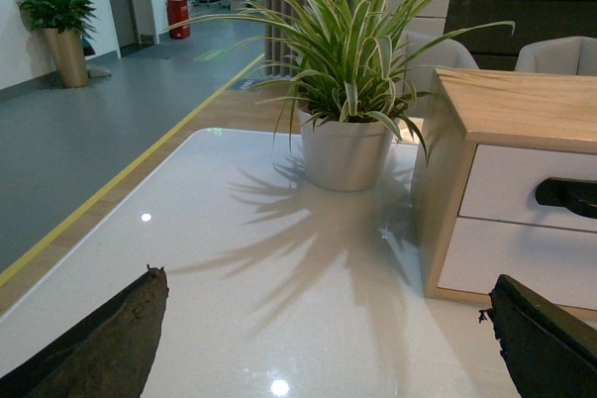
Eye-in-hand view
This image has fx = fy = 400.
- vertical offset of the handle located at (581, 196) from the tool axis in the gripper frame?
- 0.10 meters down
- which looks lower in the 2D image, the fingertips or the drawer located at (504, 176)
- the fingertips
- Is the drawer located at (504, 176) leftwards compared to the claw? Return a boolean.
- false
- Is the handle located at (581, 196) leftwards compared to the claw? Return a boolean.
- false
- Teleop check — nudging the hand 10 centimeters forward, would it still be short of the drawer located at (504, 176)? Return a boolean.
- true
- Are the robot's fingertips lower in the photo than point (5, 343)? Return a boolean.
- false
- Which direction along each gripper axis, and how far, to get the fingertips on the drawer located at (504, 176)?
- 0.19 meters right / 0.09 meters down / 0.25 meters forward
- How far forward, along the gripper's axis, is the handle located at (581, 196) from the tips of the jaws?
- 0.22 meters
